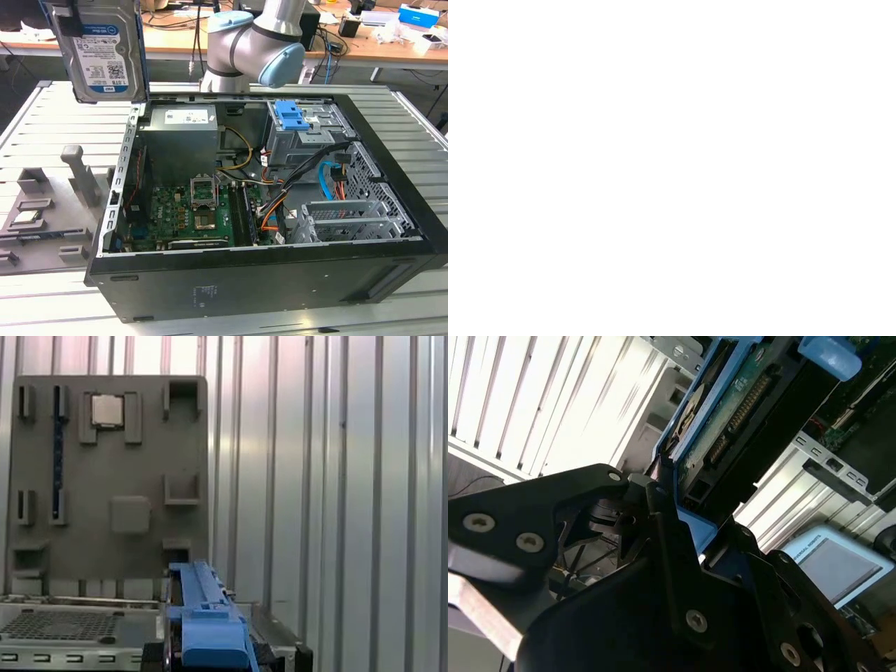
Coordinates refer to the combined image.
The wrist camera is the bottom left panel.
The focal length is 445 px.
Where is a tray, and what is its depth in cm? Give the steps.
Location: (112, 478)
Opposite edges: (107, 376), (107, 596)
Apparent size = 596 - 376 = 220 px
Physical size ~ 23.5 cm
Distance from the camera = focal length * physical size / apparent size = 445 * 23.5 / 220 = 47.5 cm
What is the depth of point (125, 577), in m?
0.469
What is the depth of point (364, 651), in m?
0.483
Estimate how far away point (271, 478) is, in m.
0.490
